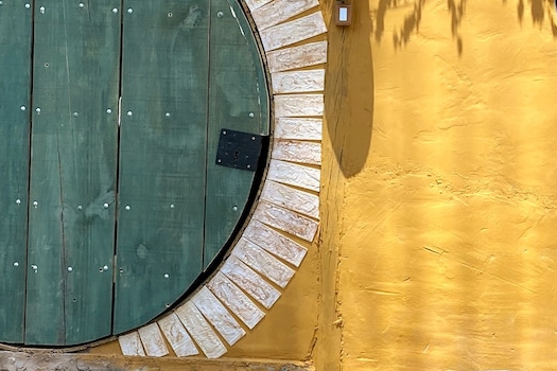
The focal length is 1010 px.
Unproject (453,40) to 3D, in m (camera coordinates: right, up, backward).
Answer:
(0.69, 0.58, -4.11)

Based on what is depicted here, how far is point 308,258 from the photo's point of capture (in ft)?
13.8

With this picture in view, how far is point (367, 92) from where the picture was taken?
4.13 metres

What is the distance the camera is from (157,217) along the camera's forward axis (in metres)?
4.18

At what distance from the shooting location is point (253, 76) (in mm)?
4129

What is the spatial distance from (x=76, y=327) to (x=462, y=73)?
1887 millimetres

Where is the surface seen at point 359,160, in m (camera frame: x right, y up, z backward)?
(0.32, 0.10, -4.16)

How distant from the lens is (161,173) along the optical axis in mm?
4163

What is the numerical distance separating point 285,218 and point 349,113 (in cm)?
50

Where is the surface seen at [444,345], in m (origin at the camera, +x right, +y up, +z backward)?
(0.67, -0.65, -4.28)

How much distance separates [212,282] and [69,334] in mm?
640

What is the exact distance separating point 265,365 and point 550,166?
1403mm

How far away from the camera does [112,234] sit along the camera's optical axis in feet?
13.7

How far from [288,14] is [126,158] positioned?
0.88 metres

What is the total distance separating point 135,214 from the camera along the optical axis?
13.7ft

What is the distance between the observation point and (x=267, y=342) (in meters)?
4.25

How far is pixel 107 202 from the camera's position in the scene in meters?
4.17

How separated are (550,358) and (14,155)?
2.35 meters
